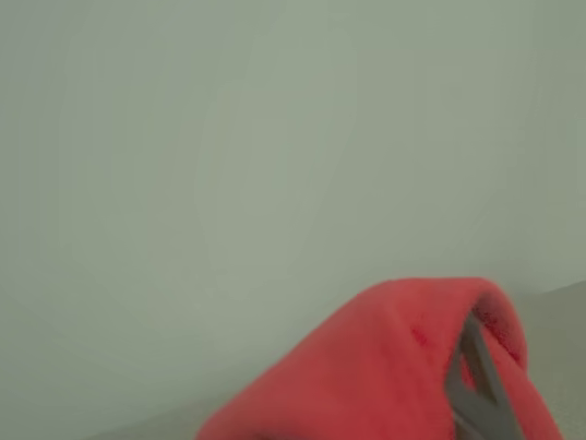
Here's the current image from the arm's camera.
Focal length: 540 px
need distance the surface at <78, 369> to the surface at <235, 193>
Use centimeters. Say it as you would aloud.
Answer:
nineteen centimetres
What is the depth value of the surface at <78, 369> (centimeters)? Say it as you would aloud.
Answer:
forty-eight centimetres
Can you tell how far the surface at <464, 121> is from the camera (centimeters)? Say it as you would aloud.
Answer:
fifty-eight centimetres
